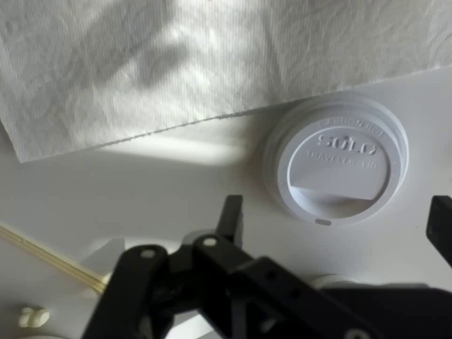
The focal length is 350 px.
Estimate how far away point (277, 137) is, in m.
0.21
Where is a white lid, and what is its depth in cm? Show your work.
Location: (336, 157)
Edge pixels: (290, 211), (381, 106)
Apparent size = √((381 − 290)² + (211 − 106)²) = 139 px
True size ≈ 8.5 cm
Distance = focal length × true size / apparent size = 350 × 8.5 / 139 = 21.4 cm
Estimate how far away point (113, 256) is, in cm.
26.5
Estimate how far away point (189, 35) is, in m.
0.20
